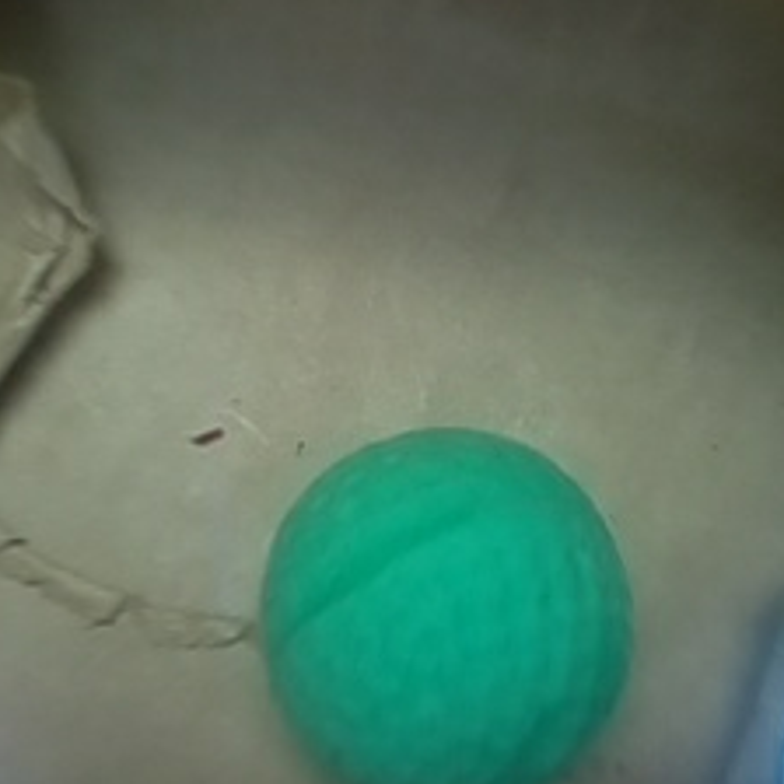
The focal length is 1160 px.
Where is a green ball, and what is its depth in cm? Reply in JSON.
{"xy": [449, 624], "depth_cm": 13.0}
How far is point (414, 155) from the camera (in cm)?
15.6
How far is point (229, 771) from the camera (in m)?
0.140
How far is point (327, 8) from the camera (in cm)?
15.3
